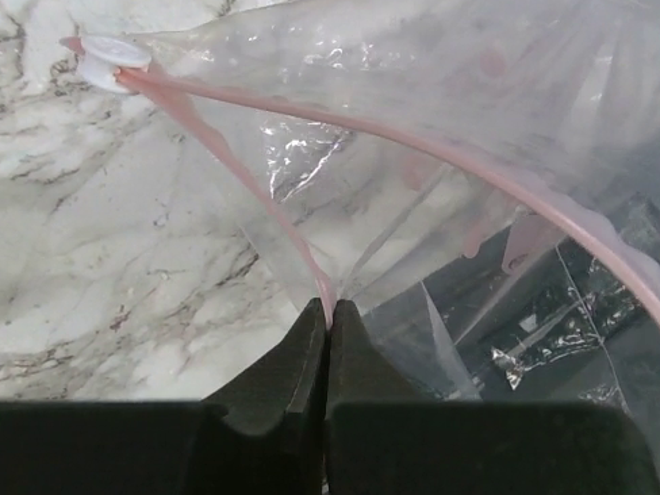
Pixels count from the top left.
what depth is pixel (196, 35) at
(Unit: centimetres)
28.4 cm.
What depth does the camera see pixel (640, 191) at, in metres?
0.427 m.
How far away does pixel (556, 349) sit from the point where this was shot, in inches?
16.7 in.
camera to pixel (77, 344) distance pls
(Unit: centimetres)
28.7 cm.
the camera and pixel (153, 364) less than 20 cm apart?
Nope.
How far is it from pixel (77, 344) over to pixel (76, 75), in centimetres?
13.8 cm.
